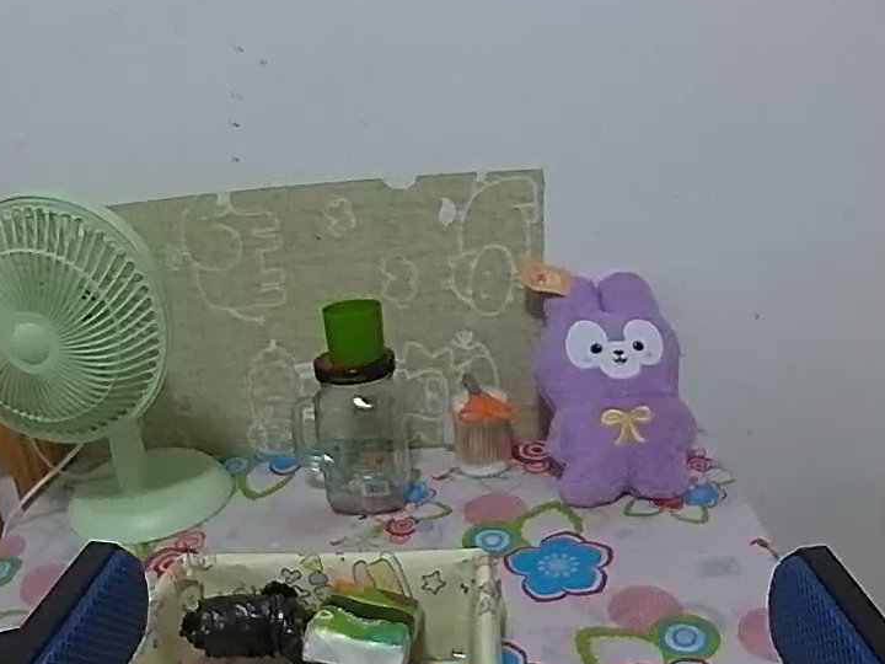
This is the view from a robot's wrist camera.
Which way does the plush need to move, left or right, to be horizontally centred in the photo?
left
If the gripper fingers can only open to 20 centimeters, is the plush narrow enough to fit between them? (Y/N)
Y
